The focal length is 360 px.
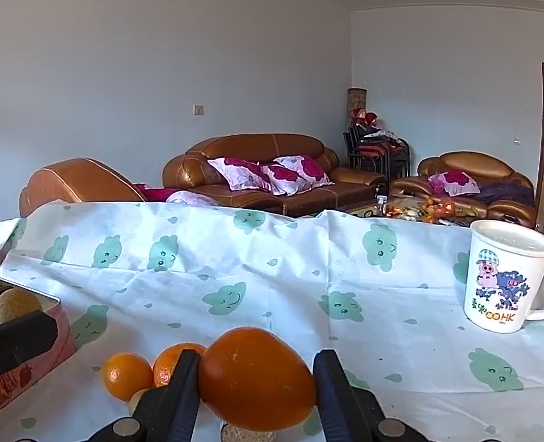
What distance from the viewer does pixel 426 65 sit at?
388.7 cm

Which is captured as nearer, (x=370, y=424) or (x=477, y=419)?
(x=370, y=424)

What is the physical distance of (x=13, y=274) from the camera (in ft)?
1.264

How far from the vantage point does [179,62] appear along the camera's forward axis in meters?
2.781

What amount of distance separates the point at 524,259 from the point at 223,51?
10.944 ft

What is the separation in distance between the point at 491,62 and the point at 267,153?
294.8cm

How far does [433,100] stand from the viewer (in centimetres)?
392.6

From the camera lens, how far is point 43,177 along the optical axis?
141.6cm

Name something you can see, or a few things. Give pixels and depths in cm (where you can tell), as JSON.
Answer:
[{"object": "tin", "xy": [61, 332]}, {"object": "white cartoon mug", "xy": [506, 283], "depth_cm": 28.3}]

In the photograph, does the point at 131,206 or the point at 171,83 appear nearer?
the point at 131,206

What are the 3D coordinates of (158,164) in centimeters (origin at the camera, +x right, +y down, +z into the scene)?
(-92.5, -48.5, 280.3)

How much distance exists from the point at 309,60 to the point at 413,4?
1.693m

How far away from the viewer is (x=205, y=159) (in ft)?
9.080

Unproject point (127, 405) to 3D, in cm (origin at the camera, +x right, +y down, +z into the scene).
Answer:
(-10.0, 12.5, 20.6)

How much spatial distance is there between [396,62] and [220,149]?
2820mm

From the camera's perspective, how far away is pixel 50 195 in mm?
1390

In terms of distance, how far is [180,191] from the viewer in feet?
5.370

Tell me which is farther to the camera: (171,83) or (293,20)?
(293,20)
